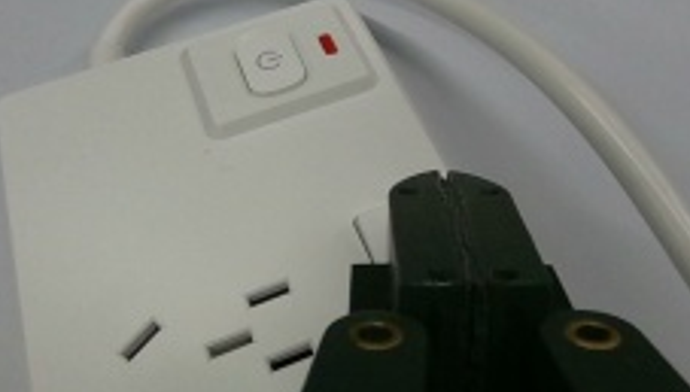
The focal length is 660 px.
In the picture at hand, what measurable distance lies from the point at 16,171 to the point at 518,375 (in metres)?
0.111

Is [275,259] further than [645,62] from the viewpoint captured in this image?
No

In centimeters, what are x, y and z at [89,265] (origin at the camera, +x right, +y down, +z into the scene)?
(-4.7, 1.3, 12.6)

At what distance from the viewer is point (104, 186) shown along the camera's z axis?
0.444 ft

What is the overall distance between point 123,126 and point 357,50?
53mm

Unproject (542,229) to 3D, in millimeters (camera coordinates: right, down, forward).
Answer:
(46, 8, 152)

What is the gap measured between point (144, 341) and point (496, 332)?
2.64 inches

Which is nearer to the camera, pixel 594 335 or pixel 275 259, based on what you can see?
pixel 594 335

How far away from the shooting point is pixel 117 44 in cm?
17.8

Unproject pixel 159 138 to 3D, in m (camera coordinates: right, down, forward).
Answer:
(-0.039, -0.012, 0.141)

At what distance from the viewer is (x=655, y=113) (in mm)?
167

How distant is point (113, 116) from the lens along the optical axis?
14.5cm

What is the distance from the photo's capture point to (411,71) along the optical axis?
18.0 centimetres

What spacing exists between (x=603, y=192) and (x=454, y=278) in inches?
3.69

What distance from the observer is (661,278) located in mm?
143

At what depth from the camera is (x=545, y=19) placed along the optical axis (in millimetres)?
187

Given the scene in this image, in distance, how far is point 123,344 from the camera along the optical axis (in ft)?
0.385

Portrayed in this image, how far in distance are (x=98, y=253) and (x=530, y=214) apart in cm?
9.5

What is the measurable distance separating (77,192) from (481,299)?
0.301 ft

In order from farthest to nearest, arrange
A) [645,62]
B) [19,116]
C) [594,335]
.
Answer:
[645,62], [19,116], [594,335]

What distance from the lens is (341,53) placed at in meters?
0.148

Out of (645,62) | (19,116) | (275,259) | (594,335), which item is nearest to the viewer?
(594,335)

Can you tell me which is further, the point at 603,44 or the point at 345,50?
the point at 603,44
